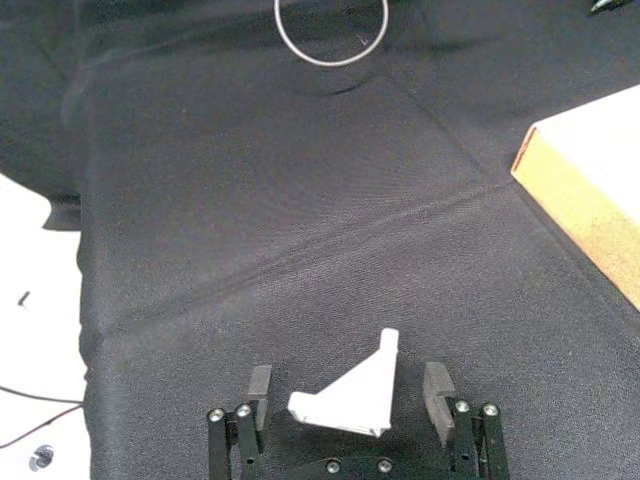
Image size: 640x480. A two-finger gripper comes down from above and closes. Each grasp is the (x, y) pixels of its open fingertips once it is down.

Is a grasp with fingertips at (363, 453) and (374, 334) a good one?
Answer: Yes

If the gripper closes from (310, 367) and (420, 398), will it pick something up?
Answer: Yes

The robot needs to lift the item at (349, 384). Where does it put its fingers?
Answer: [[277, 383], [414, 388]]

